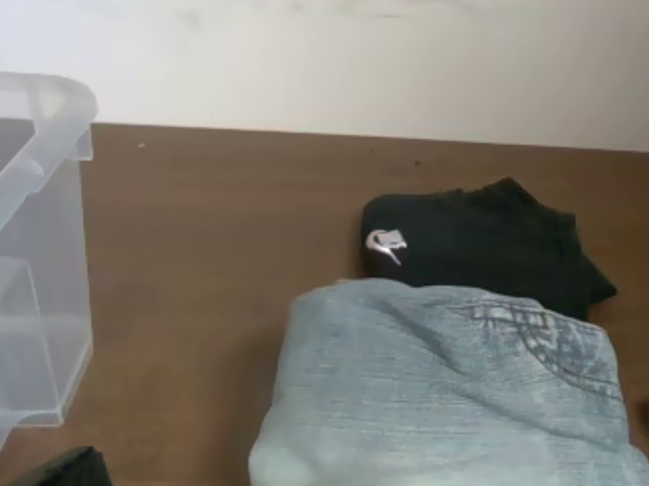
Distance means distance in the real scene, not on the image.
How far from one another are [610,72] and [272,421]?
0.51 metres

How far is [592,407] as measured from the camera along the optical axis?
10.25 inches

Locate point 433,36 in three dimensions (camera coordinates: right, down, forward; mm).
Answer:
(100, -188, 578)

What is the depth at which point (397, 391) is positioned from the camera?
0.24 meters

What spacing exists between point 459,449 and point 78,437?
0.18 metres

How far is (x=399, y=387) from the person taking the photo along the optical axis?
9.62 inches

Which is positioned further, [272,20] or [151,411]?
[272,20]

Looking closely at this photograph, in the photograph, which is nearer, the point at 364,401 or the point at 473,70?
the point at 364,401

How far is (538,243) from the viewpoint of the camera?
1.371 ft

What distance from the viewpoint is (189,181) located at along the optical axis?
1.747ft

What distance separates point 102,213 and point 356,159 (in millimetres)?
217

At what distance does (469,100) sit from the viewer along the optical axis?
1.996 ft

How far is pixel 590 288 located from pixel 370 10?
1.037 feet

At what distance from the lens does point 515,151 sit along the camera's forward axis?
2.014 feet

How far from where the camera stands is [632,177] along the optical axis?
22.70 inches

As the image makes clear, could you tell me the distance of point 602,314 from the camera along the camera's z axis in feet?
1.31

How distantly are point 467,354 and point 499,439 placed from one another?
0.117ft

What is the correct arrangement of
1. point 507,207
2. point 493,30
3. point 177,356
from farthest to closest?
1. point 493,30
2. point 507,207
3. point 177,356

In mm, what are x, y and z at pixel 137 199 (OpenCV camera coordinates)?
(-137, -33, 507)

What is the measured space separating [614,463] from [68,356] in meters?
0.26

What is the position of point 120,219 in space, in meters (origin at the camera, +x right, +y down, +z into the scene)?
(-0.142, -0.017, 0.480)

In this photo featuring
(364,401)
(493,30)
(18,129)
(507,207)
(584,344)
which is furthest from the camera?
(493,30)

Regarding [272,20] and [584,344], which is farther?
[272,20]
